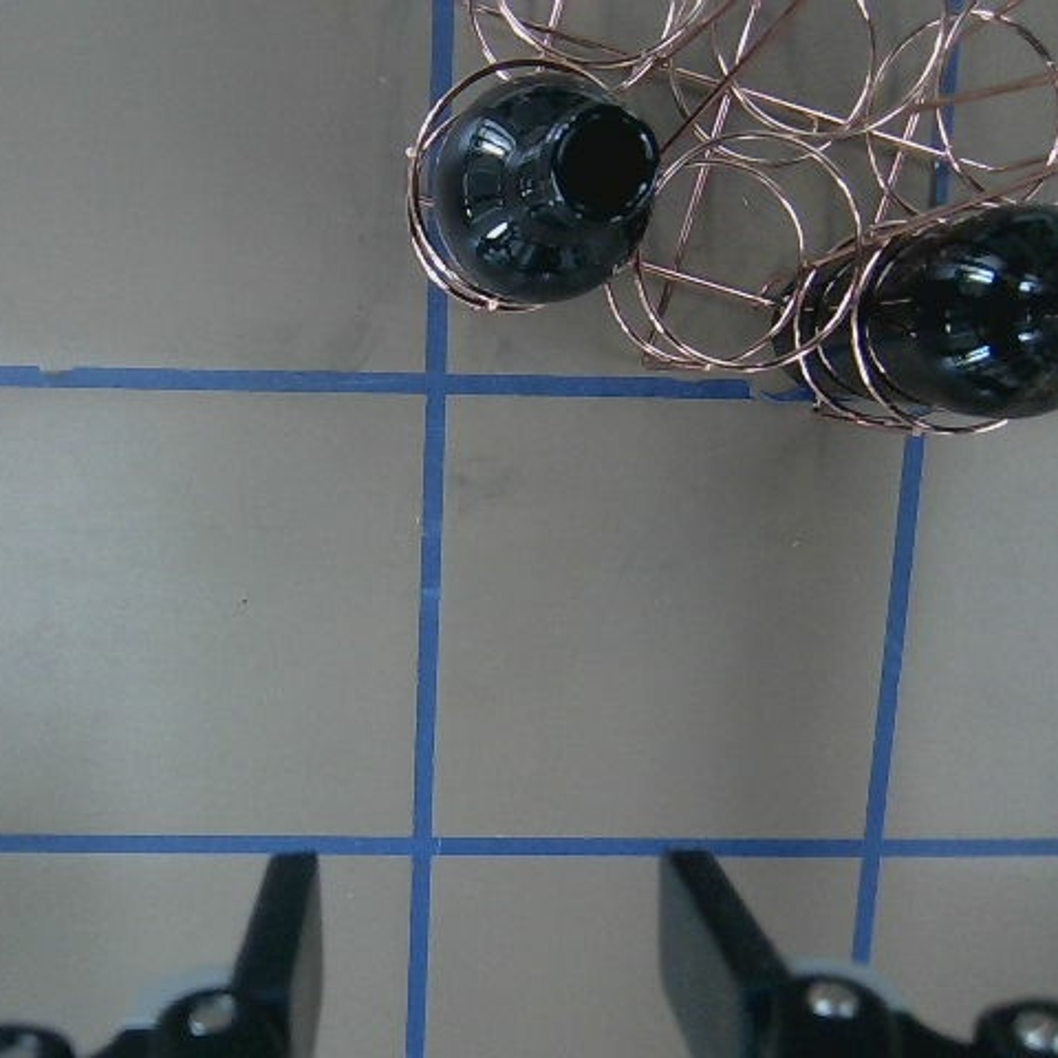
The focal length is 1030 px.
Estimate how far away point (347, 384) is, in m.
0.495
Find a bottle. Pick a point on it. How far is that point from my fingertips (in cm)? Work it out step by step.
Where the fingertips would meet: at (487, 898), depth ~ 16.0 cm
Bottle: at (543, 170), depth ~ 24.2 cm
Ahead = object depth - fingertip depth = 24.2 - 16.0 = 8.2 cm
Right of the fingertips ~ 1.9 cm
Down from the fingertips ~ -14.2 cm
Distance = sqrt(ahead**2 + right**2 + down**2) = sqrt(8.2**2 + 1.9**2 + (-14.2)**2) = 16.5 cm
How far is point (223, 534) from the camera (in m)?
0.506
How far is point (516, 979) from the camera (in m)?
0.547
